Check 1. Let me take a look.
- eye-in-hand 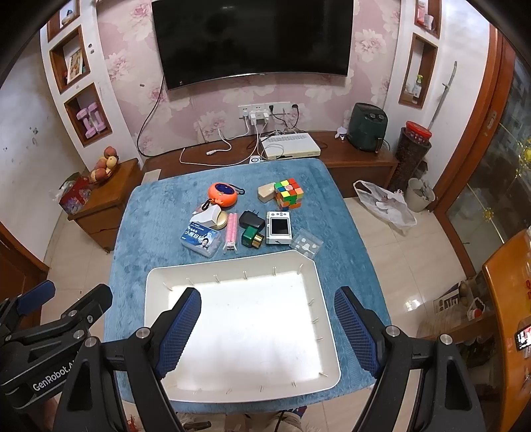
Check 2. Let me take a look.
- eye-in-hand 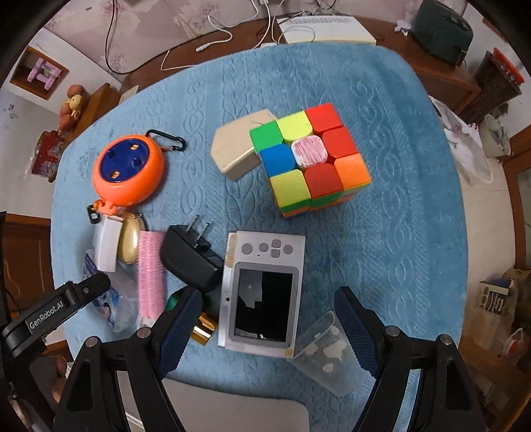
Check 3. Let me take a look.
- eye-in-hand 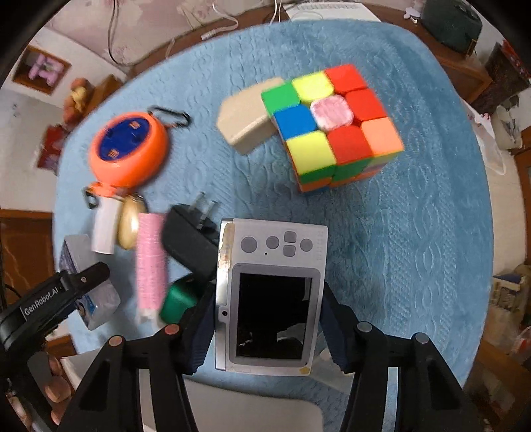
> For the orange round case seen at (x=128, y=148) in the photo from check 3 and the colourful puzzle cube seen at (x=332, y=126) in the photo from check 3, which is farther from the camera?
The orange round case
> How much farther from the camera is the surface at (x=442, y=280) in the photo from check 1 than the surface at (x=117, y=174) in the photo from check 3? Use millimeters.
919 mm
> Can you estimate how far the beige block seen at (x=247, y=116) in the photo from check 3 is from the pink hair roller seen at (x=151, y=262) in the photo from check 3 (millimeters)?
126 mm
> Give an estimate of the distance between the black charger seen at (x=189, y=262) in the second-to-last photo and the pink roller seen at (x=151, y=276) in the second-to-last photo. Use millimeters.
48 mm
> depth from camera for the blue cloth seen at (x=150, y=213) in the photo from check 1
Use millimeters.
528 mm
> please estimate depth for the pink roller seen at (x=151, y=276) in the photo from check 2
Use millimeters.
158 mm
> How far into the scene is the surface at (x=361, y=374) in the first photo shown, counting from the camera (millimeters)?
294 mm
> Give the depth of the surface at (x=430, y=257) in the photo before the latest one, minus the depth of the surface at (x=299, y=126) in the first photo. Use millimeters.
-1136 mm
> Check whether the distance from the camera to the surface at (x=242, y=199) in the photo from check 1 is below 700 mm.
Yes
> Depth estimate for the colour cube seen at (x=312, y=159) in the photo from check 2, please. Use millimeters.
104 mm
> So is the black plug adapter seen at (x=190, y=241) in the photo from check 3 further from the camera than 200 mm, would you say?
No
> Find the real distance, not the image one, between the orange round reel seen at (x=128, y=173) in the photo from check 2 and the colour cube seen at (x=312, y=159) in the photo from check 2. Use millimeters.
151 mm
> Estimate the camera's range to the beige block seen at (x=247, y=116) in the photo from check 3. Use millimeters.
115 mm
